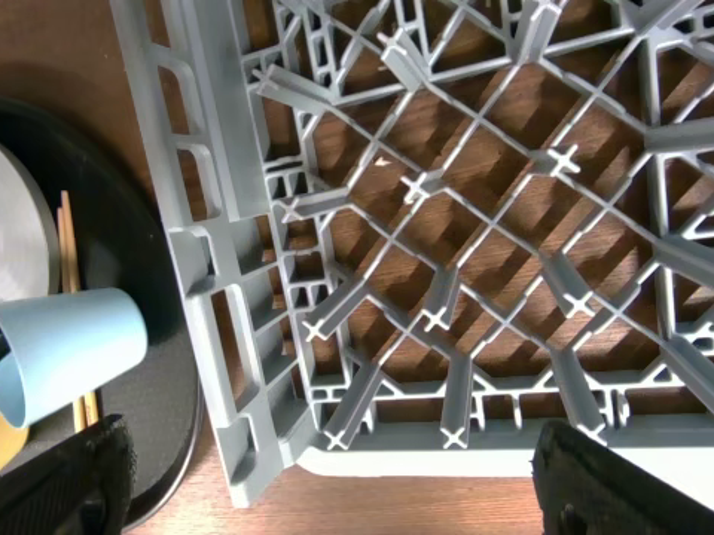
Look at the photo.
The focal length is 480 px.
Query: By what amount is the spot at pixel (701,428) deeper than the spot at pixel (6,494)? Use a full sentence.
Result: The offset in depth of the spot at pixel (701,428) relative to the spot at pixel (6,494) is 20 cm.
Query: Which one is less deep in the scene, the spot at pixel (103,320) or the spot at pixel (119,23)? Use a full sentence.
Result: Comparing the spot at pixel (103,320) with the spot at pixel (119,23), the nearer to the camera is the spot at pixel (119,23).
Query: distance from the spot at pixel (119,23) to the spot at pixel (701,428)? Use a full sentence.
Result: distance from the spot at pixel (119,23) to the spot at pixel (701,428) is roughly 34 cm
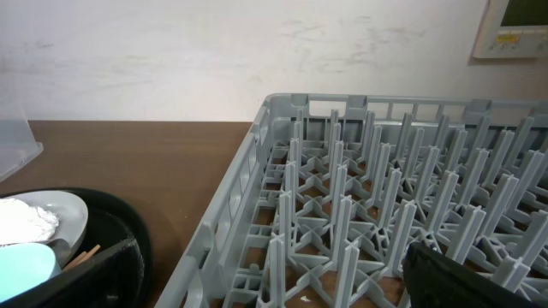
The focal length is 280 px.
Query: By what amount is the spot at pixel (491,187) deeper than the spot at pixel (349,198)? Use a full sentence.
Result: The offset in depth of the spot at pixel (491,187) relative to the spot at pixel (349,198) is 15 cm.
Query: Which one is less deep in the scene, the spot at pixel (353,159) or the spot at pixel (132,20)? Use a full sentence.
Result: Comparing the spot at pixel (353,159) with the spot at pixel (132,20), the nearer to the camera is the spot at pixel (353,159).
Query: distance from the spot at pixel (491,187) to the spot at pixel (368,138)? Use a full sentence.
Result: distance from the spot at pixel (491,187) to the spot at pixel (368,138) is roughly 18 cm
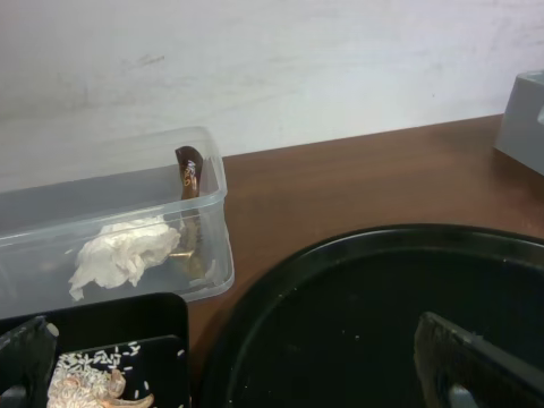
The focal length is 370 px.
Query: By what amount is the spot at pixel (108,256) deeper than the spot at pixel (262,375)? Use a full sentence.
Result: The offset in depth of the spot at pixel (108,256) relative to the spot at pixel (262,375) is 5 cm.
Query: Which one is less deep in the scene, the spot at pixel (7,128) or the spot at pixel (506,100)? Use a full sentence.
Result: Comparing the spot at pixel (7,128) with the spot at pixel (506,100), the nearer to the camera is the spot at pixel (7,128).
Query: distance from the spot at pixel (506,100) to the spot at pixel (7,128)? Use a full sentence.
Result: distance from the spot at pixel (506,100) to the spot at pixel (7,128) is roughly 83 cm
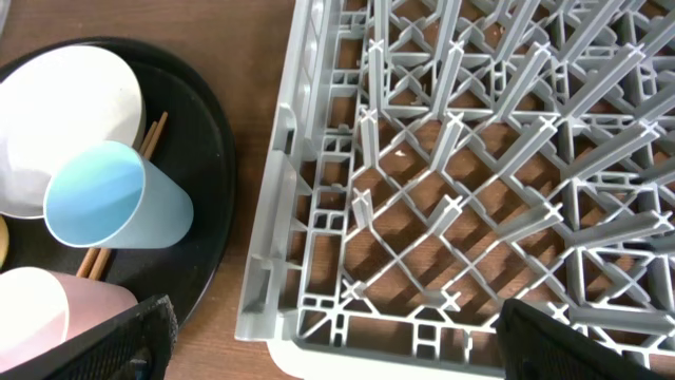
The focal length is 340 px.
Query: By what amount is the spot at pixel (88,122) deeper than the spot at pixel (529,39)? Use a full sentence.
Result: The offset in depth of the spot at pixel (88,122) relative to the spot at pixel (529,39) is 5 cm.
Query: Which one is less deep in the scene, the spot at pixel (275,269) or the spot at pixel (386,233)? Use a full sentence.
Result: Comparing the spot at pixel (275,269) with the spot at pixel (386,233), the nearer to the camera is the spot at pixel (275,269).
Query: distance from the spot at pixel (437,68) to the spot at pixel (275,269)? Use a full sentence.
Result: distance from the spot at pixel (437,68) to the spot at pixel (275,269) is roughly 23 cm
